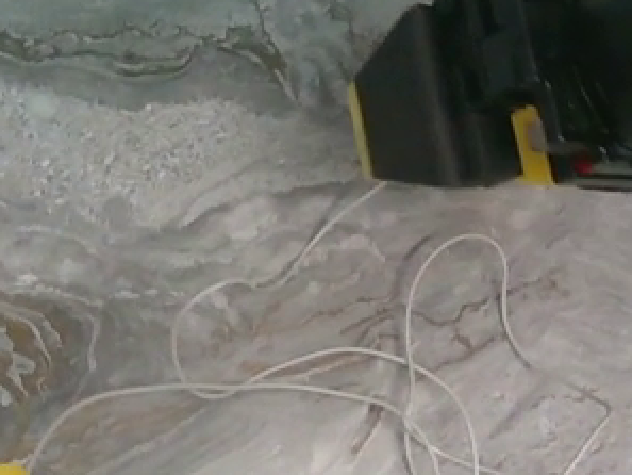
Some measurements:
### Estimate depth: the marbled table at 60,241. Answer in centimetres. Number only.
31.5

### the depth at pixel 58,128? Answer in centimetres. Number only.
33.8

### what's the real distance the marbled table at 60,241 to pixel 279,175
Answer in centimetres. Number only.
8.7

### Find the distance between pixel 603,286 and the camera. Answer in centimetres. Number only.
35.3

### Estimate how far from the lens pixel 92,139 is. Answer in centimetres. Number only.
33.9

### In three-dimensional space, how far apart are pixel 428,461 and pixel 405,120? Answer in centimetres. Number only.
12.4

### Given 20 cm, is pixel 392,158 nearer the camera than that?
no

